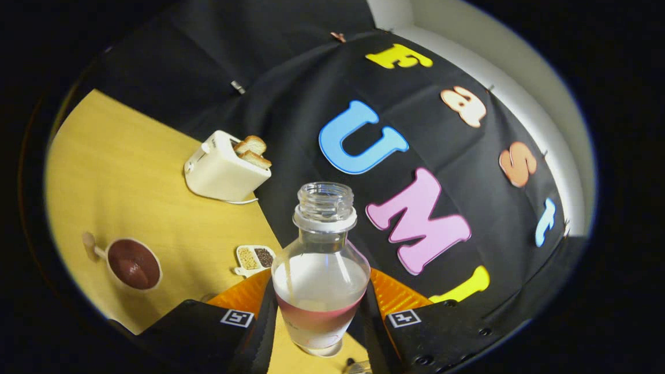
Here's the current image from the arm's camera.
A string stretched from pixel (191,189) to the uncapped bottle located at (321,269) would measure 0.461 m.
From where the picture was taken, pixel (186,82) is about 0.668 m away.
Pixel (408,183) is more remote from the camera than pixel (191,189) by 0.253 m.
Comparing pixel (365,112) with the uncapped bottle located at (321,269), the object at greater depth is pixel (365,112).
